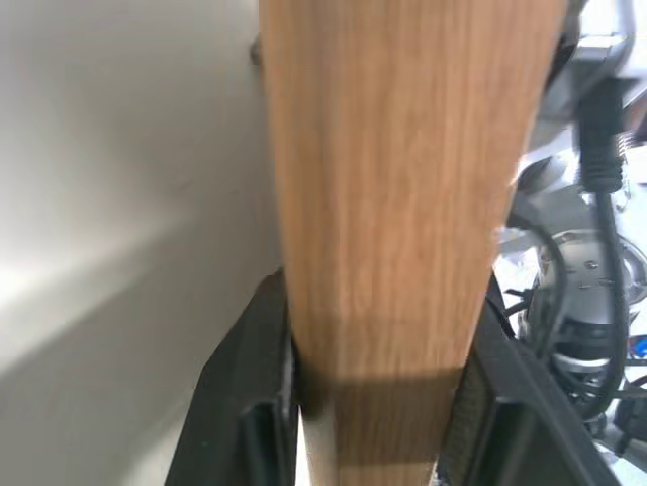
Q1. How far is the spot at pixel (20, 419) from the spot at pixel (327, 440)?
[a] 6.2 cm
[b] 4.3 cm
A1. a

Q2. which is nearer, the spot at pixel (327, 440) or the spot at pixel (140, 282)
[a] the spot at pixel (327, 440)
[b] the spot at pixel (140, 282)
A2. a

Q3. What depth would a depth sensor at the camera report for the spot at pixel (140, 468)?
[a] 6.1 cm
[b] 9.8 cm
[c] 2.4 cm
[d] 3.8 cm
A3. b

